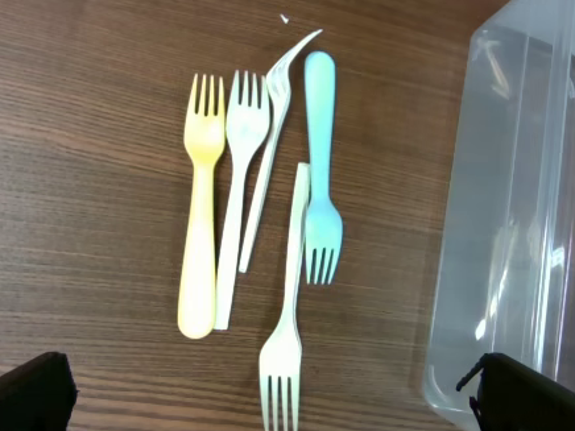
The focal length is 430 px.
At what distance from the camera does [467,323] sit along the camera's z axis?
30.4 cm

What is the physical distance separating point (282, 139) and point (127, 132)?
9.9 centimetres

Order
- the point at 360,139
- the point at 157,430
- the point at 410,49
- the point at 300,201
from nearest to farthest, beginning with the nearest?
the point at 157,430 < the point at 300,201 < the point at 360,139 < the point at 410,49

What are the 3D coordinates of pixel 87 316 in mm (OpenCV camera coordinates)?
(-114, 58, 239)

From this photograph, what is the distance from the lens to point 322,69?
294mm

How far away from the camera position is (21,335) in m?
0.228

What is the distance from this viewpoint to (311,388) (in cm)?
27.0

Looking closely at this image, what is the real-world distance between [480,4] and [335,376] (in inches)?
12.30

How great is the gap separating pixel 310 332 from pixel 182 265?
92 mm

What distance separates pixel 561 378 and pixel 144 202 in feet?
1.077

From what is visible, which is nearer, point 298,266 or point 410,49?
point 298,266

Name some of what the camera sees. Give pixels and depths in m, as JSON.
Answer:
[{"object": "forks", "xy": [252, 208], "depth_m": 0.271}]

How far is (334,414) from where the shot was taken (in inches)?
10.69

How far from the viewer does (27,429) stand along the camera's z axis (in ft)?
0.256

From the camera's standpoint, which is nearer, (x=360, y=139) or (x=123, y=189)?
(x=123, y=189)

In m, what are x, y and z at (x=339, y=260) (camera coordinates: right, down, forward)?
(0.035, 0.030, 0.287)

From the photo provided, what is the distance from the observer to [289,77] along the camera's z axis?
29.4cm

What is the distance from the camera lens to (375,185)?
0.302 meters
